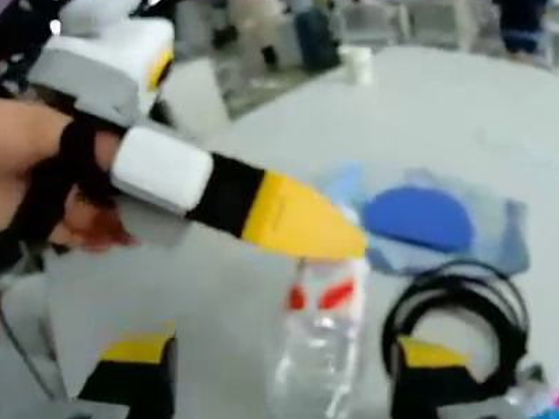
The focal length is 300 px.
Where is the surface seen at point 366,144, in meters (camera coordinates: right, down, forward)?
(0.124, -0.093, 0.404)

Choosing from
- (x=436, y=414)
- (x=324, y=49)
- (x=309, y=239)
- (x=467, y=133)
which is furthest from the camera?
(x=324, y=49)

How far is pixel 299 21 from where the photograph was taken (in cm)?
286.4

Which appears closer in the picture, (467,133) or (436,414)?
(436,414)

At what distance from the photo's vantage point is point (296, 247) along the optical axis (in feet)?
0.342

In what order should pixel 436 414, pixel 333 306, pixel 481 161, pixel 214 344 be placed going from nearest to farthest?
pixel 436 414
pixel 333 306
pixel 214 344
pixel 481 161

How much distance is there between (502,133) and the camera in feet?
1.146

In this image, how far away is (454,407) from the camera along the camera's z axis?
5.6 cm

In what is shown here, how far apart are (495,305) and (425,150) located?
0.801ft

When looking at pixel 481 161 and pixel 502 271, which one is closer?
pixel 502 271

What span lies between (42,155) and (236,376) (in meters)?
0.191

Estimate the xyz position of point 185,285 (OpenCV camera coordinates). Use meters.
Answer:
(-0.094, 0.076, 0.280)

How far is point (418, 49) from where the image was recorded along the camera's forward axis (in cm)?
82.0

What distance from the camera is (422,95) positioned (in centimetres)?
50.2

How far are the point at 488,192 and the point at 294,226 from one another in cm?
26.2

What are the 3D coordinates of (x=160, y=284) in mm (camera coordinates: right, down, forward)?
(-126, 79, 289)

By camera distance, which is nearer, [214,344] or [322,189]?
[214,344]

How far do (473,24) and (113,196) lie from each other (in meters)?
2.600

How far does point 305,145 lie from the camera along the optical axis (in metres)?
0.441

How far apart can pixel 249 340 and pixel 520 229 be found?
0.823ft

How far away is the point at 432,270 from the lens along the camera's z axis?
0.202 m

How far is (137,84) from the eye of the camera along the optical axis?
11.8cm

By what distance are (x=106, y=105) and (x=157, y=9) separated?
5205 millimetres
